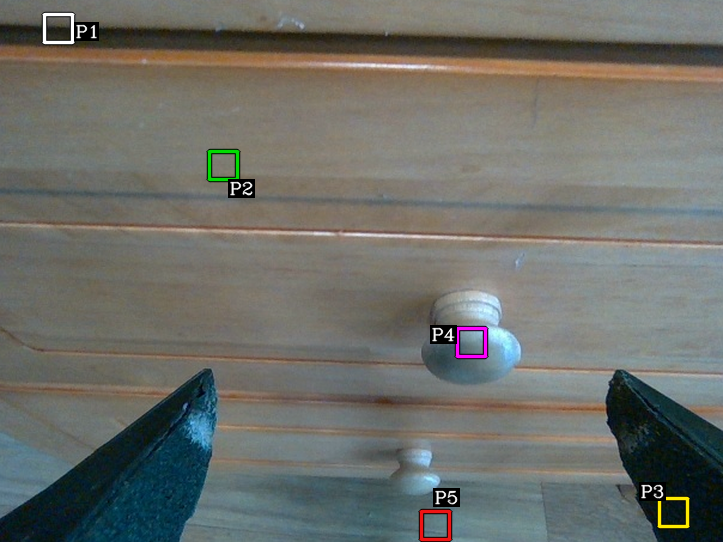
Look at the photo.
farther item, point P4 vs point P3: Point P4.
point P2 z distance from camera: 3 inches.
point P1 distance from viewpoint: 3 inches.
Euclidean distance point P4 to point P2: 3 inches.
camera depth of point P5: 15 inches.
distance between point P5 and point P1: 17 inches.
